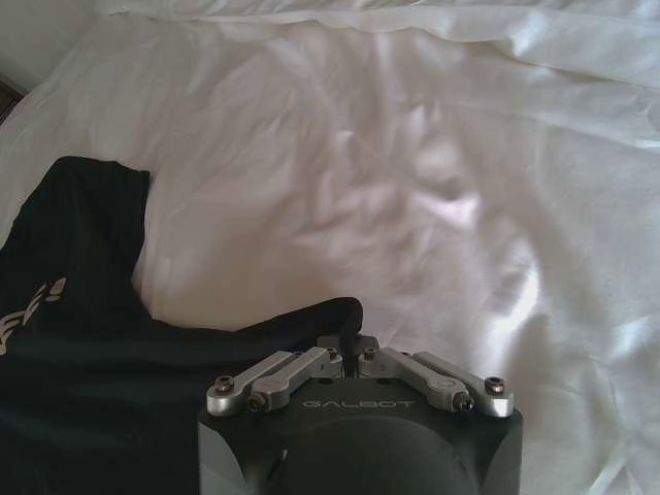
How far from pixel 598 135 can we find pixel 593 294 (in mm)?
86

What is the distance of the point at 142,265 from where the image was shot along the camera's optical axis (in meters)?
0.363

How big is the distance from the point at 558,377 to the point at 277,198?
0.738 feet

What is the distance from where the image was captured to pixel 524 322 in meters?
0.205

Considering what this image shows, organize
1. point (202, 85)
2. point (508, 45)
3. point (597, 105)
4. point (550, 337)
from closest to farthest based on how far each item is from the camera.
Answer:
point (550, 337) → point (597, 105) → point (508, 45) → point (202, 85)

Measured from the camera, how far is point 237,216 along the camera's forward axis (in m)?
0.332

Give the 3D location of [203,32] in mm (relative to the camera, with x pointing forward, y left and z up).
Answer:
(625, 191, 342)

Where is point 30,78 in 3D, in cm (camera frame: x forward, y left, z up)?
(278.4, 205.8, 120.2)

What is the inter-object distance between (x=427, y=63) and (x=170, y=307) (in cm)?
27.5

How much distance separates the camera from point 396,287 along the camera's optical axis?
24.1 centimetres

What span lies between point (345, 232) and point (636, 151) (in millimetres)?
166

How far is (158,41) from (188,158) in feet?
1.578

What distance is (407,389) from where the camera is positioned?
13.4 centimetres

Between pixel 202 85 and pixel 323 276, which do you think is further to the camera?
pixel 202 85

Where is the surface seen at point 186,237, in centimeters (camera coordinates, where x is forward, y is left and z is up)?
(34.6, 12.0, 1.1)

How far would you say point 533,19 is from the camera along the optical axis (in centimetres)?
24.3

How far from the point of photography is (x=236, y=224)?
12.91 inches

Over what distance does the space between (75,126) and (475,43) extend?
0.740 m

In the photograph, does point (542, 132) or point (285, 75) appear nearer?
point (542, 132)

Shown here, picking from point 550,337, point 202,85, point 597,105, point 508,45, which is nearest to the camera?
point 550,337

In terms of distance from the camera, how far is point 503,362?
0.199 metres

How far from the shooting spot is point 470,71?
11.02 inches

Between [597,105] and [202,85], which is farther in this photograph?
[202,85]
